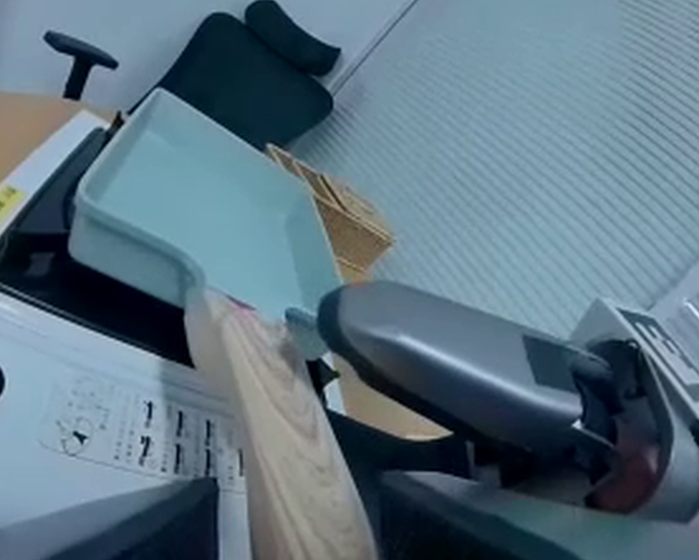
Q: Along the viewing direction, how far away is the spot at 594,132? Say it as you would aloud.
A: twenty-eight inches
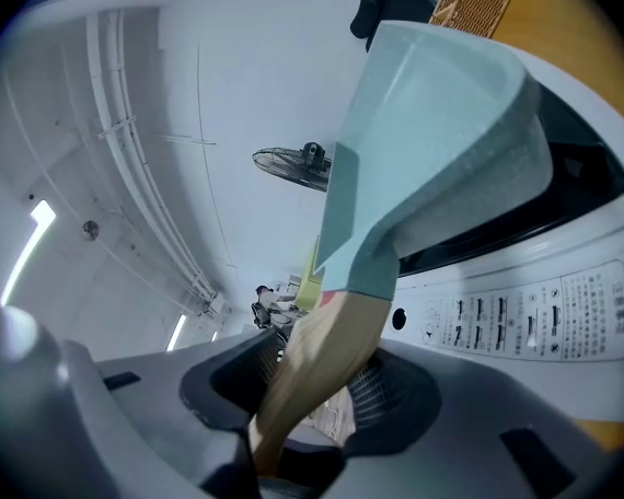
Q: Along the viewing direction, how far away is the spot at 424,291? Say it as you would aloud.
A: five inches
